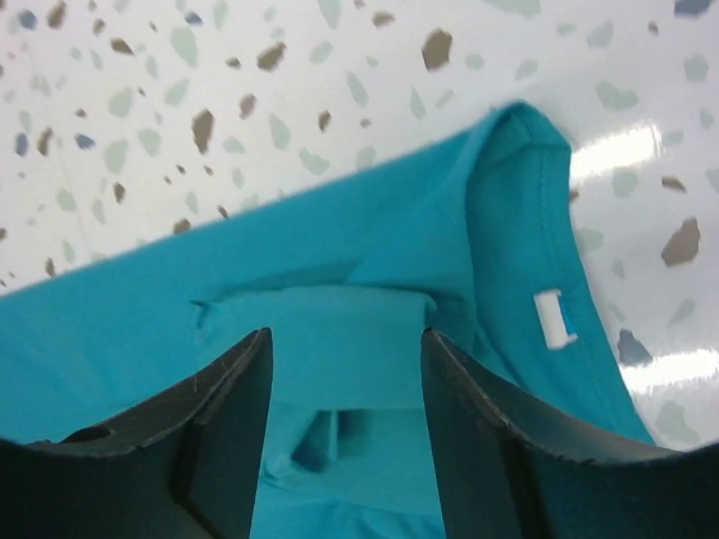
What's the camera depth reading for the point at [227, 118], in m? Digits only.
0.290
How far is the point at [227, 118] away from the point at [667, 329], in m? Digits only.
0.252
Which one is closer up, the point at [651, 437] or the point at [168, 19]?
point at [651, 437]
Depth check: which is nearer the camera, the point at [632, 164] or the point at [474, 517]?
point at [474, 517]
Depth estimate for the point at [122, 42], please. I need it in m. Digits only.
0.309
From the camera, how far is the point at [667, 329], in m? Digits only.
0.230
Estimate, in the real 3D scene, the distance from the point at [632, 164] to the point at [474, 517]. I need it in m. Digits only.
0.198
